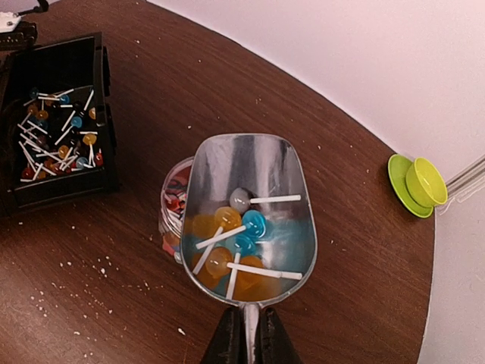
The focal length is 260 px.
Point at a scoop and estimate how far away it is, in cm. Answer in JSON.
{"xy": [260, 163], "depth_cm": 14.2}
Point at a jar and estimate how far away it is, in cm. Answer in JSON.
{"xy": [176, 183], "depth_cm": 21.9}
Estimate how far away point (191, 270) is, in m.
0.10
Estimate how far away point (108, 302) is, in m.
0.22
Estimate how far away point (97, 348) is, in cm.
19.0
